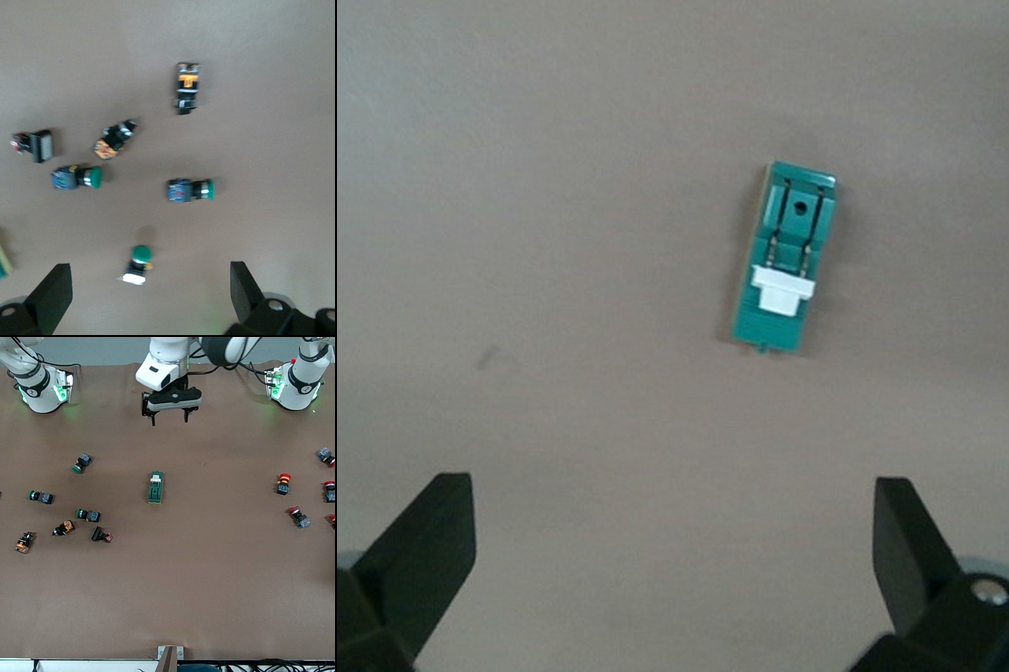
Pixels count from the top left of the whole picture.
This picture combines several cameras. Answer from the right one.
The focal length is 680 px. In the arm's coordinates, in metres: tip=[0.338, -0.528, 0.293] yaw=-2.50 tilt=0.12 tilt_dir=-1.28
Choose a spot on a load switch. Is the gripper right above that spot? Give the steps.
Load switch: pixel (784, 257)
Where the gripper would land: (684, 361)
Error right in the image ≈ 0.065 m
Error up in the image ≈ 0.070 m
Image right, in the arm's axes = (cos(yaw), sin(yaw)) = (cos(-2.50), sin(-2.50)) = (-0.801, -0.598)
Image up, in the arm's axes = (-sin(yaw), cos(yaw)) = (0.598, -0.801)
Move = error right × image right + error up × image up = 0.065 × (-0.801, -0.598) + 0.070 × (0.598, -0.801) = (-0.010, -0.095) m
Target = tip + move = (0.338, -0.528) + (-0.010, -0.095) = (0.328, -0.623) m
Distance to move = √((-0.010)² + (-0.095)²) = 0.096 m
Lined up (within 0.02 m)? 0.096 ≥ 0.02, so no
